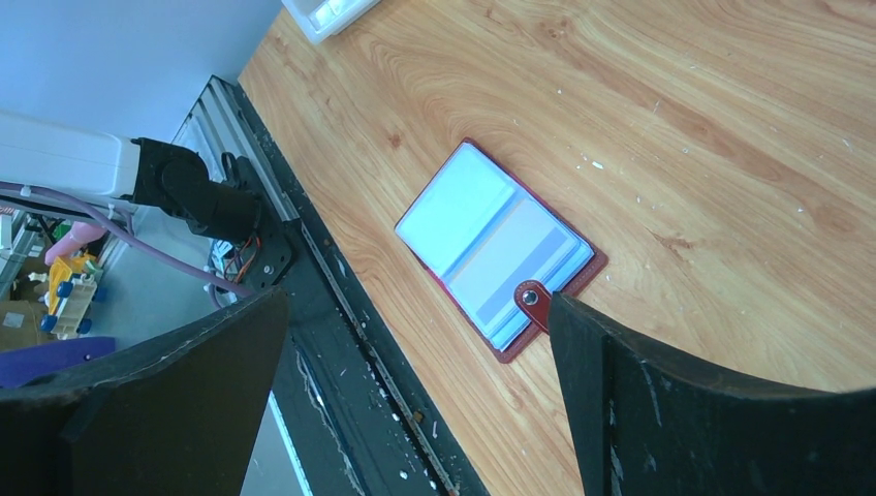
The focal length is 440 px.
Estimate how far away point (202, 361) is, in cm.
9.5
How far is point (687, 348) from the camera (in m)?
0.25
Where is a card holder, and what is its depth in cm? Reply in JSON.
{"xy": [488, 238], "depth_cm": 33.5}
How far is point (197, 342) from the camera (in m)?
0.10
